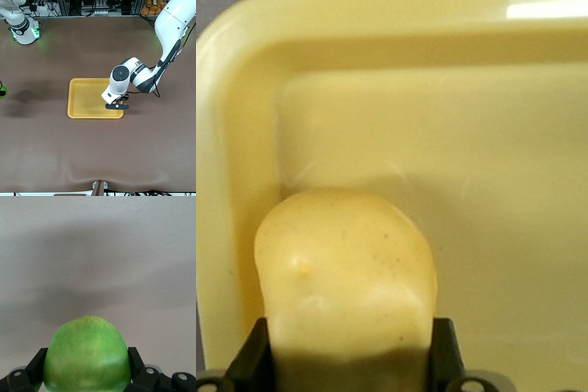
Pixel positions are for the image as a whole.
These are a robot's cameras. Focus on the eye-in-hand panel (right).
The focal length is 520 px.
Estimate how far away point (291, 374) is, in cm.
13.4
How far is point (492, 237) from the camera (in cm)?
19.8
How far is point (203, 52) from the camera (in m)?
0.167
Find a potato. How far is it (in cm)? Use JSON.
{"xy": [346, 288], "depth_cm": 13.1}
